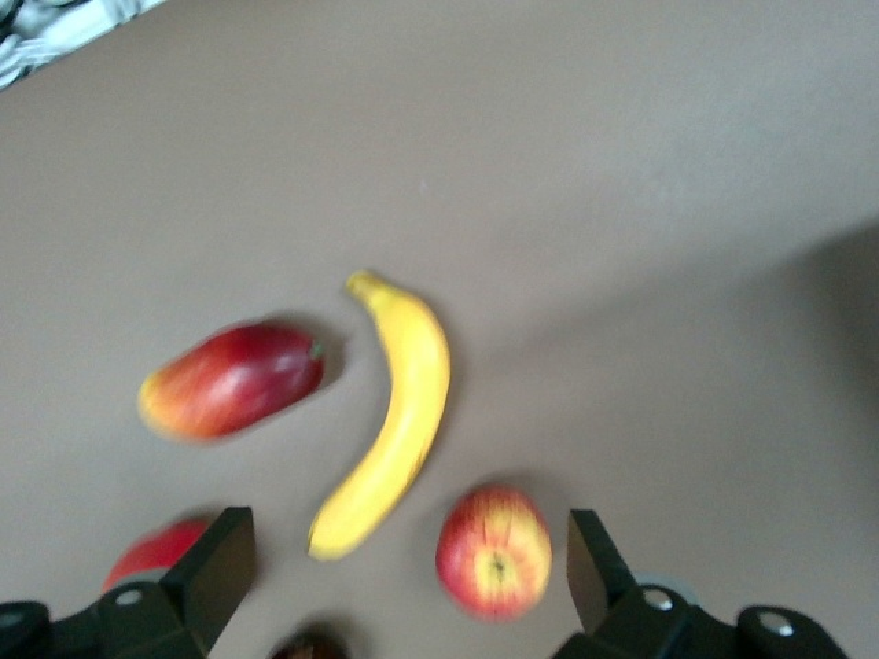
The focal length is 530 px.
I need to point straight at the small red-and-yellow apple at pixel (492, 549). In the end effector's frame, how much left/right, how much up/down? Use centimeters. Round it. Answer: right: 4 cm, then down: 8 cm
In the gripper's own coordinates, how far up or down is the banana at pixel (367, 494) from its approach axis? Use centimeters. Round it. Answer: down: 6 cm
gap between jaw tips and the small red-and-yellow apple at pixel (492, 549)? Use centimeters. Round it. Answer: 17 cm
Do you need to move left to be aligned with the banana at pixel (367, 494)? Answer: yep
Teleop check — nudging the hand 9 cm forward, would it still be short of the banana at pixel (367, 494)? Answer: yep
